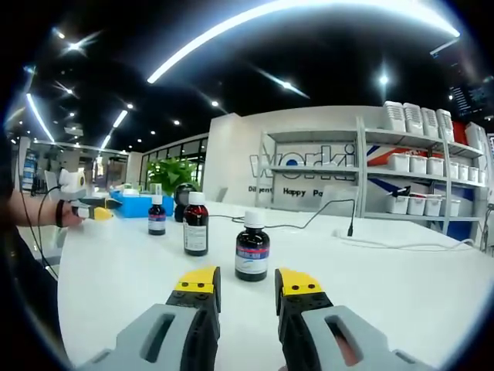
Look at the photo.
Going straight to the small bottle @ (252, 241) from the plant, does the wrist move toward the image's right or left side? right
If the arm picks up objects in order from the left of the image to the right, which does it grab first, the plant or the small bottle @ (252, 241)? the plant
